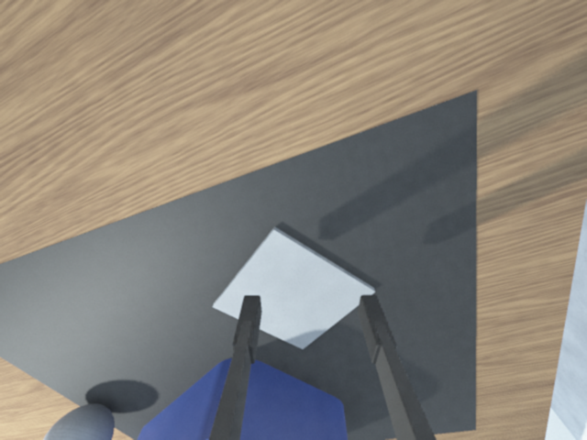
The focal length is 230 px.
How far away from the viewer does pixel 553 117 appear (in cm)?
12.5

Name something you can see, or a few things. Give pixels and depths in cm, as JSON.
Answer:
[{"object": "tile", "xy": [293, 290], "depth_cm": 18.5}]

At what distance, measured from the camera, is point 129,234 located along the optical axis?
0.169m

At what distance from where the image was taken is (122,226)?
0.545ft

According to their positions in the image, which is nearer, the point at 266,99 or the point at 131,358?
the point at 266,99

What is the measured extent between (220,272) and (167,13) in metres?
0.157

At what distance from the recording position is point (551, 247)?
0.164m

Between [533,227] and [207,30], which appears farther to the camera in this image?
[533,227]

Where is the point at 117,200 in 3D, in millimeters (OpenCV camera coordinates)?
(-118, -13, 157)

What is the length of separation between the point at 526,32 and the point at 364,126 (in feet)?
0.260

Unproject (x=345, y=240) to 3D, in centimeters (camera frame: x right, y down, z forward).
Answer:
(3.7, 1.5, 16.6)

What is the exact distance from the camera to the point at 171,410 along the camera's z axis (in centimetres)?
27.6

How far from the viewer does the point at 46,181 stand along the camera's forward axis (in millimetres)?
152

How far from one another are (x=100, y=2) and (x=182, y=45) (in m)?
0.038

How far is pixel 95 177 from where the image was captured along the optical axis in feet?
0.490

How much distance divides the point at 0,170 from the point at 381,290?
0.275 meters

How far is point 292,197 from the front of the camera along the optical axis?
0.496ft

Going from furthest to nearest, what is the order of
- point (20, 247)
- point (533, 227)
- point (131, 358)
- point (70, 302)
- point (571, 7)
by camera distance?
point (131, 358)
point (70, 302)
point (20, 247)
point (533, 227)
point (571, 7)
